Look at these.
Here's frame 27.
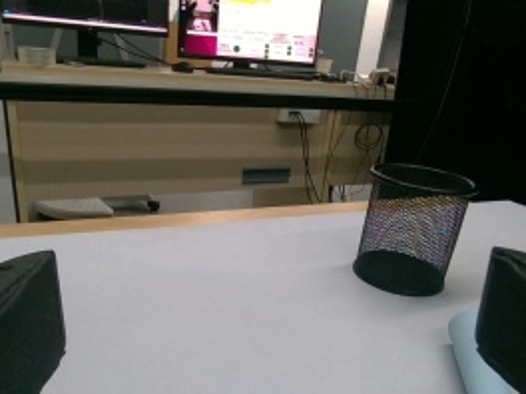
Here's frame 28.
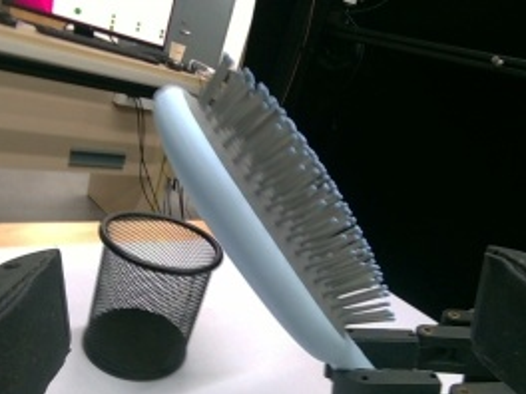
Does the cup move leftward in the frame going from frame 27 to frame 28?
yes
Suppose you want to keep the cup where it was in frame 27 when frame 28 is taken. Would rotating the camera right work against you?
yes
